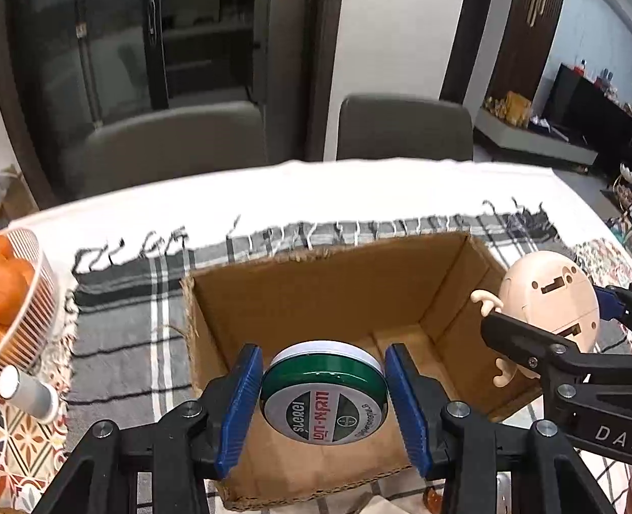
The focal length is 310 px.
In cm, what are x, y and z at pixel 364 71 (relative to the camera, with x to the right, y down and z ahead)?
(21.3, -84.5, 121.5)

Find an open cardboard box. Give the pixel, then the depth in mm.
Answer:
[327, 293], 246 mm

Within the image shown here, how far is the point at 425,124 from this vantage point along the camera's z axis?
0.652 metres

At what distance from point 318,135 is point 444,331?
1.307 m

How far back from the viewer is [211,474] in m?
0.060

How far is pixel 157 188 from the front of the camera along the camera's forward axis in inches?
19.74

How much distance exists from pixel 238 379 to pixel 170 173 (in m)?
0.536

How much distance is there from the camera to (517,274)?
134 mm

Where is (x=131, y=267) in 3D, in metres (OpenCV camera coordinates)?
(-0.257, 0.011, 0.377)

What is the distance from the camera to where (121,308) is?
332 millimetres

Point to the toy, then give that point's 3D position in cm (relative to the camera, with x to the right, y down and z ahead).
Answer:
(549,303), at (11.6, 2.2, 12.1)

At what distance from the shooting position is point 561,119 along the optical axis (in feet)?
7.510

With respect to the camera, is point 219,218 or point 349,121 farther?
point 349,121

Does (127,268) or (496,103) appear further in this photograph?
(496,103)

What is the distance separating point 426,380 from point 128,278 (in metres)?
0.398

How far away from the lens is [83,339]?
0.967 ft

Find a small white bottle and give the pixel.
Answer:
(27, 391)

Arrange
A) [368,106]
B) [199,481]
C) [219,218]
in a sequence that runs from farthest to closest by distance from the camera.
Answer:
[368,106] > [219,218] > [199,481]

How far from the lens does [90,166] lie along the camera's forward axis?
0.458m

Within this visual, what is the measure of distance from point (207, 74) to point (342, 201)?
99.56 inches
